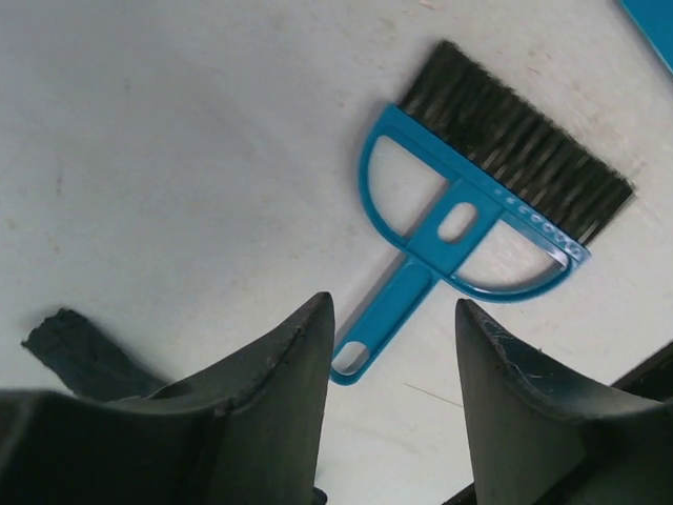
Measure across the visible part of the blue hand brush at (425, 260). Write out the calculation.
Real size ~ 15.7 cm
Opposite edges: (333, 379), (540, 115)
Size in the image = sqrt((540 - 333)**2 + (379 - 115)**2) = 335 px
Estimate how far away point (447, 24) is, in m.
0.176
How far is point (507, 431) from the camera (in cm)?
7.9
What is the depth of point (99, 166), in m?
0.203
